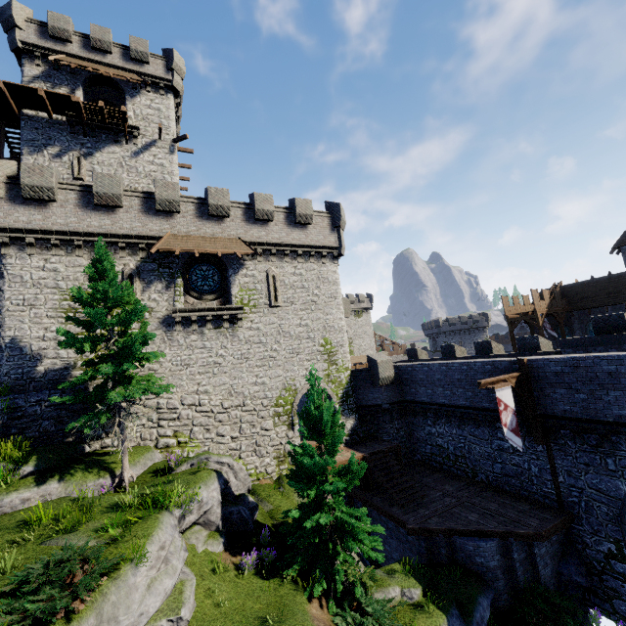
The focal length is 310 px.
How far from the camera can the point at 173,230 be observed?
18.9m

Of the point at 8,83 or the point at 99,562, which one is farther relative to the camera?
the point at 8,83

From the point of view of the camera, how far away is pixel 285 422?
20.2 metres

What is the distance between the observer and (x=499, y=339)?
68875mm

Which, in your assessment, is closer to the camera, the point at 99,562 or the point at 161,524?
the point at 99,562

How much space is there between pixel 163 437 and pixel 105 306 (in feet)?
24.6

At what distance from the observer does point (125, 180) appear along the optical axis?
2367 centimetres

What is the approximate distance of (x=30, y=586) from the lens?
266 inches

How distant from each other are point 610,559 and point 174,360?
73.1 ft

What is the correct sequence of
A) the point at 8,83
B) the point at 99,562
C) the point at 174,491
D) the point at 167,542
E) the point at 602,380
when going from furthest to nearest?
the point at 8,83 > the point at 602,380 > the point at 174,491 > the point at 167,542 > the point at 99,562

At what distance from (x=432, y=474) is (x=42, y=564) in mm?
19293

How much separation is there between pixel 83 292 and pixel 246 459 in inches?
475

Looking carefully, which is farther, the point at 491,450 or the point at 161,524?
the point at 491,450

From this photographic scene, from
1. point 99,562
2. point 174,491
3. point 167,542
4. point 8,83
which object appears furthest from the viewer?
point 8,83

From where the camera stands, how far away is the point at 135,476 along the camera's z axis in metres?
13.3

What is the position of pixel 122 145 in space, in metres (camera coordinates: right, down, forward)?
(-14.60, -12.87, 24.02)

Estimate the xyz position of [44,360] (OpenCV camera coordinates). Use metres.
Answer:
(-13.32, 2.35, 15.52)

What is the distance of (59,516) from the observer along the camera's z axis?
1023cm

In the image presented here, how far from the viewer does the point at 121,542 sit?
8.89 metres

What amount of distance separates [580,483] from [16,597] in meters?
19.7

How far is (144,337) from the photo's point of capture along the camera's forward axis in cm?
1358

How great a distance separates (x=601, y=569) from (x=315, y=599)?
12.5 meters

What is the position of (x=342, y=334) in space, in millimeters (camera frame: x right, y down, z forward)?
(2216, 1562, 23250)
